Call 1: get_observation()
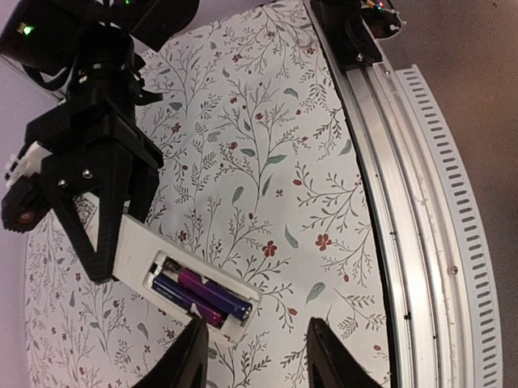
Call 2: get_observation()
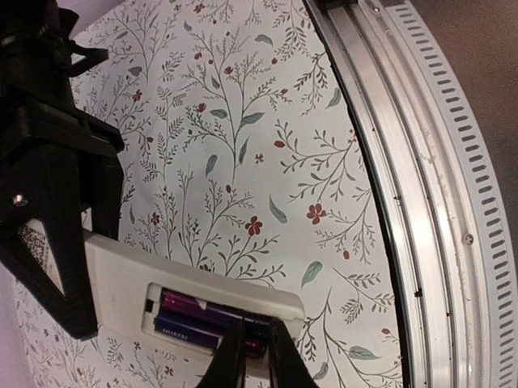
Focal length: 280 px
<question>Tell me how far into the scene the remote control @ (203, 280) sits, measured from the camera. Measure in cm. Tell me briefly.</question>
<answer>Close to 9.9 cm.</answer>
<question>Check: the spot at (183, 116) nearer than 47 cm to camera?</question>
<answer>yes</answer>
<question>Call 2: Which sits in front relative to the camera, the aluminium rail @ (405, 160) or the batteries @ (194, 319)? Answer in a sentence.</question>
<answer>The batteries are closer to the camera.</answer>
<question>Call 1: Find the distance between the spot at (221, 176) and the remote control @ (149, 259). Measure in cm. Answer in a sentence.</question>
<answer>They're about 23.7 cm apart.</answer>
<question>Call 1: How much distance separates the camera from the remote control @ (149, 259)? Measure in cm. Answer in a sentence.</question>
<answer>I'd say 14.2 cm.</answer>
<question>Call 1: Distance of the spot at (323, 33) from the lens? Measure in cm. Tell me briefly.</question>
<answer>Depth: 40.2 cm.</answer>
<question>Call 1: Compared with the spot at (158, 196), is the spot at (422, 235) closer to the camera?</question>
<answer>yes</answer>
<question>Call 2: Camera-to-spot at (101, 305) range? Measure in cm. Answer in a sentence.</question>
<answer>Its depth is about 9.6 cm.</answer>
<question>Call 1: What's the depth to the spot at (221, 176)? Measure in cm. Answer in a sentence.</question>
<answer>The spot at (221, 176) sits about 37.2 cm away.</answer>
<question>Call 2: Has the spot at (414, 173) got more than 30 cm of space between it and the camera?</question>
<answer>no</answer>
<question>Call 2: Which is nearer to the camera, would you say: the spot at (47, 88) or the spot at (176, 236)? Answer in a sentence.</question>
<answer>The spot at (47, 88) is the nearer one.</answer>
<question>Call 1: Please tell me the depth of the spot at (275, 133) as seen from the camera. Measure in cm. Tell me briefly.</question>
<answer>Maybe 36.9 cm.</answer>
